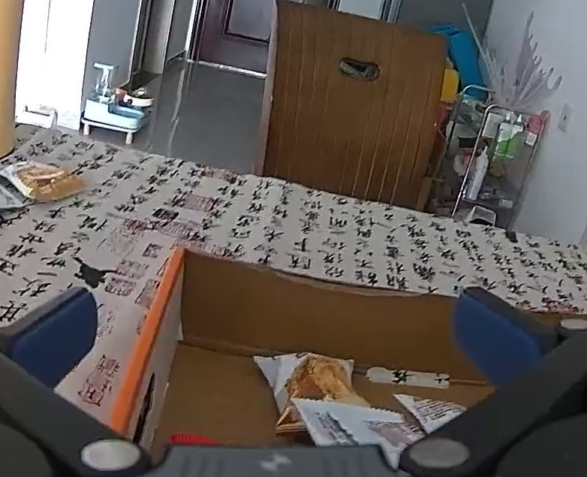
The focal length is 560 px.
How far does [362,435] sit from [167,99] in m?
3.452

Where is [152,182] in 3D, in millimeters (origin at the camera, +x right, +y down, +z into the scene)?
(-145, -56, 563)

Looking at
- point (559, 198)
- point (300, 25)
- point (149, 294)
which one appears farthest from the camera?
point (559, 198)

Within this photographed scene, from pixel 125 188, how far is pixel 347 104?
684 millimetres

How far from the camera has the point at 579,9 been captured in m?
1.741

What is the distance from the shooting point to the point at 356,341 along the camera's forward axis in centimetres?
35.5

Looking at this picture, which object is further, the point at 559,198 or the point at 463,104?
the point at 463,104

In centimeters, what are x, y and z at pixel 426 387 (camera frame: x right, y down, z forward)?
(9.0, 10.3, 36.7)

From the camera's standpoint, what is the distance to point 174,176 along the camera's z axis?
23.04 inches

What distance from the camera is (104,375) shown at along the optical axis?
309 mm

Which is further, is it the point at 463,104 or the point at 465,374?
the point at 463,104

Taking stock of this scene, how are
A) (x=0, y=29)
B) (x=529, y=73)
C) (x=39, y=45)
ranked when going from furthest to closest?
(x=39, y=45) > (x=529, y=73) > (x=0, y=29)

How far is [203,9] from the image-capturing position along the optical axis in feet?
14.371

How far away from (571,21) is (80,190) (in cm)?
194.0

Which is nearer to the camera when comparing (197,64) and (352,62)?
(352,62)

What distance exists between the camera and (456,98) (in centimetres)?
229.3

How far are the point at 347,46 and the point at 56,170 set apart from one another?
762 mm

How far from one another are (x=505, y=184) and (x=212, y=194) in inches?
71.96

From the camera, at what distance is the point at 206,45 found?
4.494m

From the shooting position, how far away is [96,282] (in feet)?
1.277

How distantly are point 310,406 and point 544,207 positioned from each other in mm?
1847

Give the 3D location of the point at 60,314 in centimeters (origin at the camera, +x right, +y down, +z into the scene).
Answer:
(-5.1, 1.8, 11.6)

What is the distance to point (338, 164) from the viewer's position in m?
1.165
